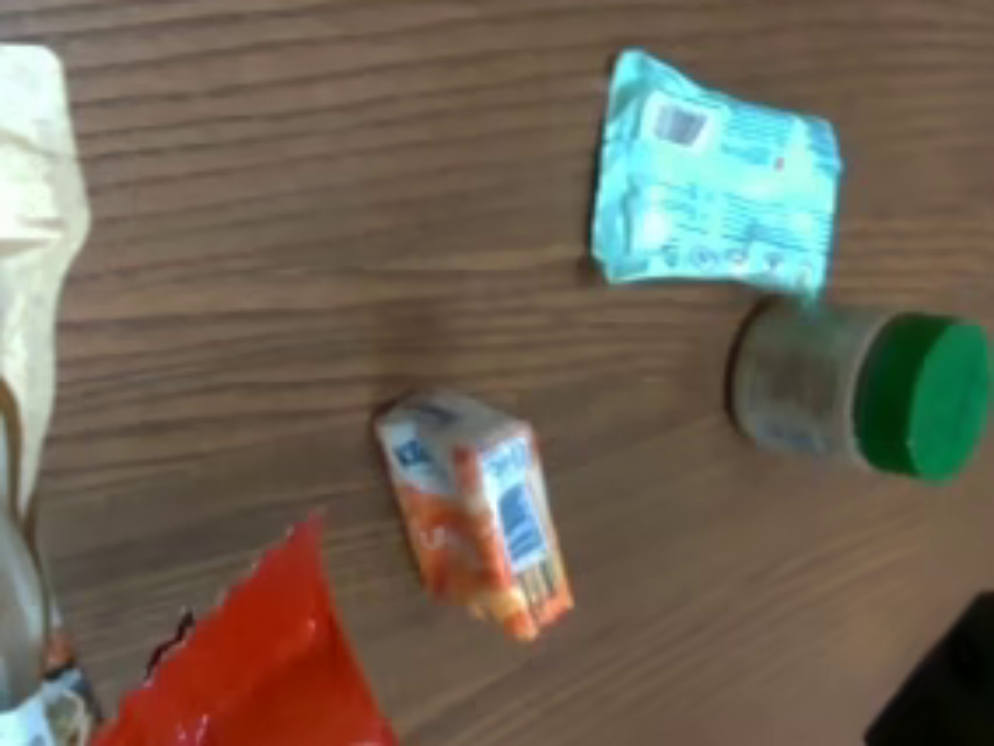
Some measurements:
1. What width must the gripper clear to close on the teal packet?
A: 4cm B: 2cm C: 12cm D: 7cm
D: 7cm
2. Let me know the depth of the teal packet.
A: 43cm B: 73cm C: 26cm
A: 43cm
